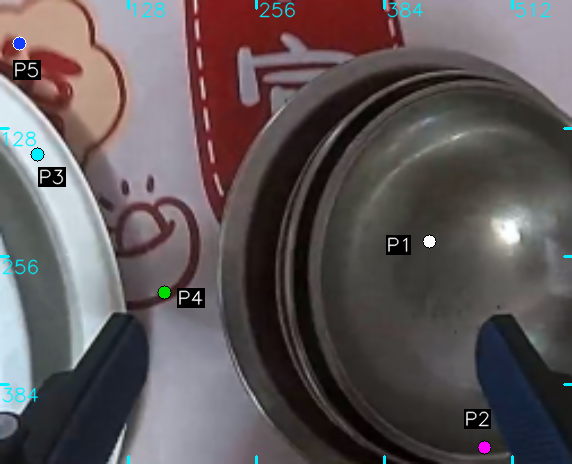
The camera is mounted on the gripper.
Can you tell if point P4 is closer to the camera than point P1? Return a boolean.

False

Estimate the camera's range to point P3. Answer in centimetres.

16.9 centimeters.

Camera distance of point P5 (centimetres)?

19.1 centimeters.

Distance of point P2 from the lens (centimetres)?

13.4 centimeters.

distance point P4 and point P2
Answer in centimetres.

12.3 centimeters.

